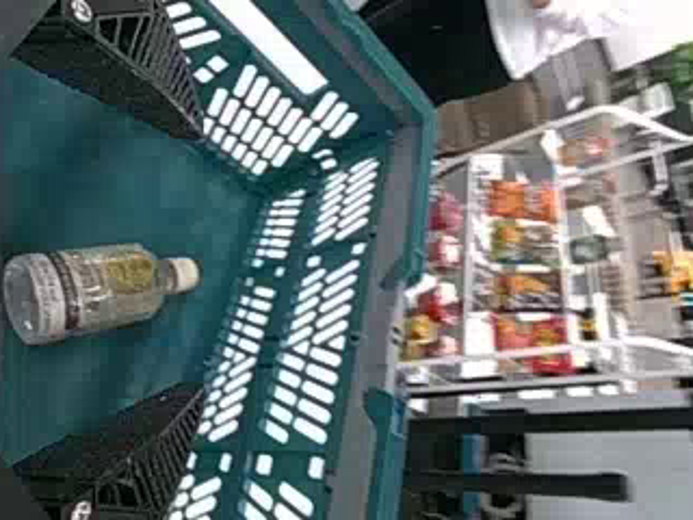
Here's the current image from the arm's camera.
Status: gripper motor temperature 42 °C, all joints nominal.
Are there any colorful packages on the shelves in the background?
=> Yes, there are several.
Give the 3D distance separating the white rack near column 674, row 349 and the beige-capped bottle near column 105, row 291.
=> 1.071 m
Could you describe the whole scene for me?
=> The view looks into a teal plastic basket with slotted sides, where a clear bottle lies between two black gripper fingers. Outside the basket, a white wire rack holds rows of brightly colored packages. The background is blurry and appears turned on its side.
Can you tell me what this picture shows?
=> A clear bottle with a pale cap lies in a teal plastic basket, with a white rack of colorful packages beyond it.
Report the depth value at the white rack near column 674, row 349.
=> 0.943 m
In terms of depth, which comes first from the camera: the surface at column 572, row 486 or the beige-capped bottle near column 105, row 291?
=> the beige-capped bottle near column 105, row 291
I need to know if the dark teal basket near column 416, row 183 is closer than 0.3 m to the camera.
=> nope
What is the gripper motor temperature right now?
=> 42 °C
